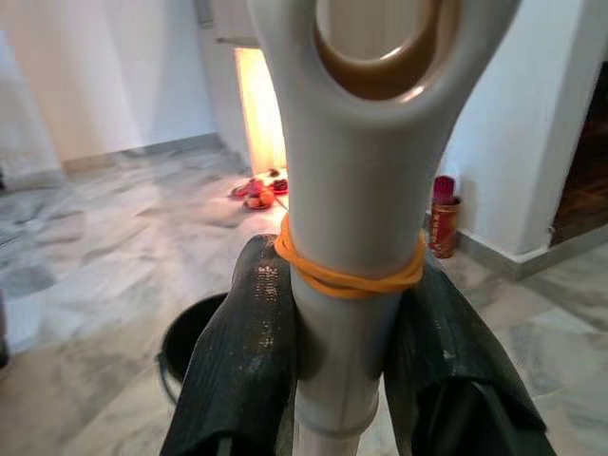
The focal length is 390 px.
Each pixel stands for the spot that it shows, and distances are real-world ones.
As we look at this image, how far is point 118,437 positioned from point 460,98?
3.878ft

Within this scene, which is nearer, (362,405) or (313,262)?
(313,262)

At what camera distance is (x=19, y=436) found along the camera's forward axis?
1.00m

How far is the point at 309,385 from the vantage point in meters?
0.08

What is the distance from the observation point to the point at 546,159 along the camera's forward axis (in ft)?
3.77

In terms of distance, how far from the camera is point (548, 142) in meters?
1.12

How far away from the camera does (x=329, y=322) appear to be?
2.61 inches

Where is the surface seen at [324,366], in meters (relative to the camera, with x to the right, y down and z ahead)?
(0.003, 0.027, 0.075)

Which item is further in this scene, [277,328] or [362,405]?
[362,405]

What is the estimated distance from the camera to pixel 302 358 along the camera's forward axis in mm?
76

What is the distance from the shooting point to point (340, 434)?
0.308ft

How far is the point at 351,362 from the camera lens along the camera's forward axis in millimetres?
73

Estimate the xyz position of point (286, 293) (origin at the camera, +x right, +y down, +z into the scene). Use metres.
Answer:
(-0.004, 0.012, 0.069)

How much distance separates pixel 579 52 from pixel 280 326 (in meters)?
1.27

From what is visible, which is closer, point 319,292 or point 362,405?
point 319,292

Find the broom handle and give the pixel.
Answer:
(350, 189)

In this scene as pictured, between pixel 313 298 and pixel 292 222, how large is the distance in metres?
0.01

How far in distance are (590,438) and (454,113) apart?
3.856 ft
